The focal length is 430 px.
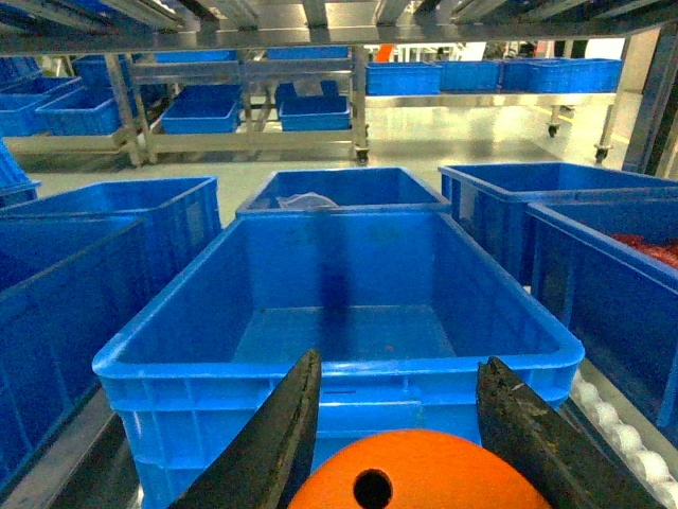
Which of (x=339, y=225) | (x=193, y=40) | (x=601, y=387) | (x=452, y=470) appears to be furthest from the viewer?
(x=193, y=40)

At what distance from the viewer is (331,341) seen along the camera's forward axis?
0.62 meters

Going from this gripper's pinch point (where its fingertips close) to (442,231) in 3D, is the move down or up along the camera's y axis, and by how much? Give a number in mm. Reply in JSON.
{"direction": "up", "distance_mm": 71}

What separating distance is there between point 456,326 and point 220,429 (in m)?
0.36

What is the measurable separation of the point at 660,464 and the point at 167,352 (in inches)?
18.55

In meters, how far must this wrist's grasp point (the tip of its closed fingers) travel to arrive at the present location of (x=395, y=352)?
0.50

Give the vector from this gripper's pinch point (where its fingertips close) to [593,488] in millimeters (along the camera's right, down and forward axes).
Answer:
(26, 9, -41)

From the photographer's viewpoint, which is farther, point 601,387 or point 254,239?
point 254,239

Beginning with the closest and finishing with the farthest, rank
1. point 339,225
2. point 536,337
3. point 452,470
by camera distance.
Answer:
point 452,470, point 536,337, point 339,225

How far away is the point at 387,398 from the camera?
26.9 centimetres

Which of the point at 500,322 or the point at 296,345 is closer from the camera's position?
the point at 500,322

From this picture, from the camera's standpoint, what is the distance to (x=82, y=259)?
1.711ft

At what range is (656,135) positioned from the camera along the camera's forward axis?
0.93 meters

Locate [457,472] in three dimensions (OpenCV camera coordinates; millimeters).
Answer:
(17, 33, 66)

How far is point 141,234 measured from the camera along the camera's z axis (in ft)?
2.25

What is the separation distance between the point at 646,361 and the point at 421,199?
49.7cm

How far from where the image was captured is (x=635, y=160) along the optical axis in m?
0.97

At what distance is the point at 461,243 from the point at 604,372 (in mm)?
249

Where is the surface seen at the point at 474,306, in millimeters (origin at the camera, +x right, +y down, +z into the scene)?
(146, 49, 485)

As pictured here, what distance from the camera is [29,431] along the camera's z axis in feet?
1.43

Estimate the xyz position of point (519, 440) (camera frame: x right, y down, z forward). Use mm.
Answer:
(31, 32, 76)

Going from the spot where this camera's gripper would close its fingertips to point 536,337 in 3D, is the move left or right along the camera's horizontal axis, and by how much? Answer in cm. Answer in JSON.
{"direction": "right", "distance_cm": 13.9}

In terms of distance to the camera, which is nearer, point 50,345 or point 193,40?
point 50,345

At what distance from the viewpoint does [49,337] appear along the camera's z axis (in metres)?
0.46

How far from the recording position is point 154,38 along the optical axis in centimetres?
93.7

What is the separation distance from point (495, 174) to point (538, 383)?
0.93m

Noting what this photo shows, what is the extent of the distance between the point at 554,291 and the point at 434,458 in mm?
658
